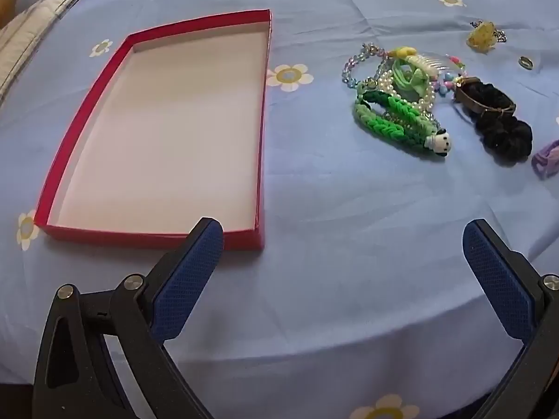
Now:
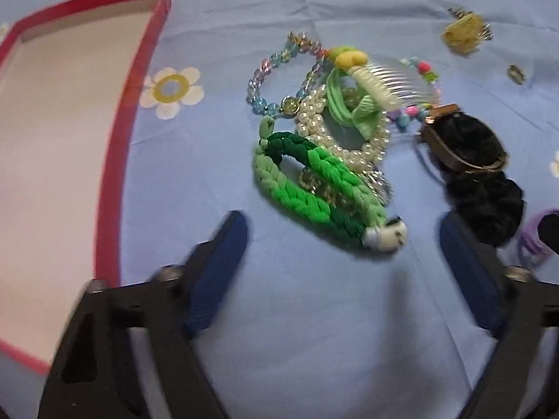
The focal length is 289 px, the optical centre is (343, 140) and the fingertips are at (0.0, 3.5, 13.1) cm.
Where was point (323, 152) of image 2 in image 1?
[396, 98]
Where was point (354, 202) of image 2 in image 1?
[417, 125]
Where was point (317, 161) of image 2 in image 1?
[394, 103]
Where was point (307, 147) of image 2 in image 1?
[386, 95]
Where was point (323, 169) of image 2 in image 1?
[398, 106]
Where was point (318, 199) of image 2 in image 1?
[396, 124]
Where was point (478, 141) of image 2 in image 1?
[494, 97]
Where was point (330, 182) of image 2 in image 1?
[402, 115]
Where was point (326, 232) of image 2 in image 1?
[401, 143]
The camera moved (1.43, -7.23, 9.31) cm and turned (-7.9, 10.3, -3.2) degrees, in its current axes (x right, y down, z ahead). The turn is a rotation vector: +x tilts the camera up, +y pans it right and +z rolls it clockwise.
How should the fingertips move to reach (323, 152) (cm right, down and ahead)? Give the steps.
Match in image 1: (396, 98)
Lens distortion: small
Without the rotation = (396, 98) rotated by (7.9, -10.3, 3.2) degrees = (348, 59)
Parallax in y = 59 - 152 = -93 px
Pixels from centre = 59 - 140 = -81 px
Depth = (focal length × move down - pixels from centre × move ahead) / parallax = (289 × (-7.23) - (-81) × 9.31) / (-93) = (-2089.47 - (-754.11)) / (-93) = -1335.36 / (-93) = 14.4 cm
Right of the camera = (x - centre x) × depth / focal length = (323 - 343) × 14.4 / 289 = -1.0 cm
Down from the camera = (y - centre y) × depth / focal length = (152 - 140) × 14.4 / 289 = 0.6 cm
Offset = (right, down, depth) - fingertips = (-1.0, 0.6, 14.4) - (0.0, 3.5, 13.1) = (-1.0, -2.9, 1.3) cm
Would closing now pinch that exact spot? no
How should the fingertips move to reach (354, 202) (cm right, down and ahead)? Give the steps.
Match in image 1: (417, 125)
Lens distortion: small
Without the rotation = (417, 125) rotated by (7.9, -10.3, 3.2) degrees = (366, 88)
Parallax in y = 88 - 202 = -114 px
Pixels from centre = 88 - 140 = -52 px
Depth = (focal length × move down - pixels from centre × move ahead) / parallax = (289 × (-7.23) - (-52) × 9.31) / (-114) = (-2089.47 - (-484.12)) / (-114) = -1605.35 / (-114) = 14.1 cm
Right of the camera = (x - centre x) × depth / focal length = (354 - 343) × 14.1 / 289 = 0.5 cm
Down from the camera = (y - centre y) × depth / focal length = (202 - 140) × 14.1 / 289 = 3.0 cm
Offset = (right, down, depth) - fingertips = (0.5, 3.0, 14.1) - (0.0, 3.5, 13.1) = (0.5, -0.5, 1.0) cm
Would closing now pinch that exact spot? maybe
